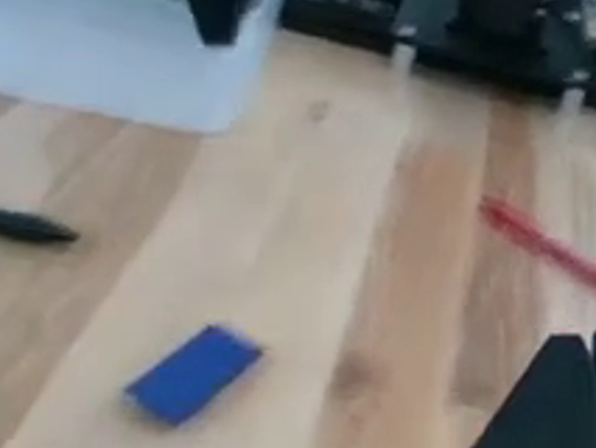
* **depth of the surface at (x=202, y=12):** 0.313 m
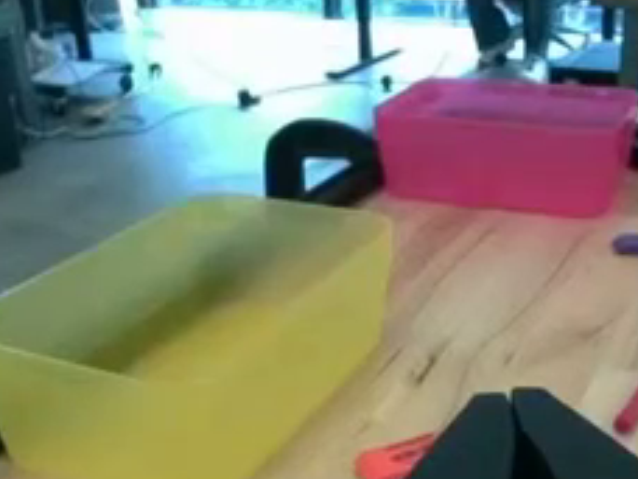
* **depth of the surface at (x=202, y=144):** 3.669 m
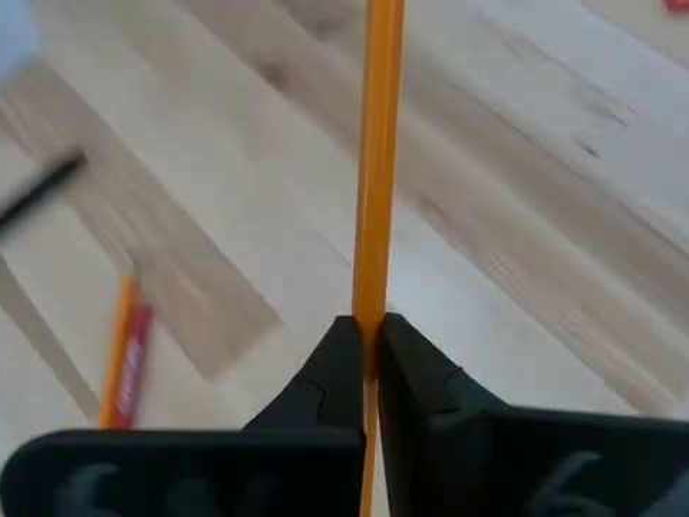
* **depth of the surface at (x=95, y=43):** 0.288 m
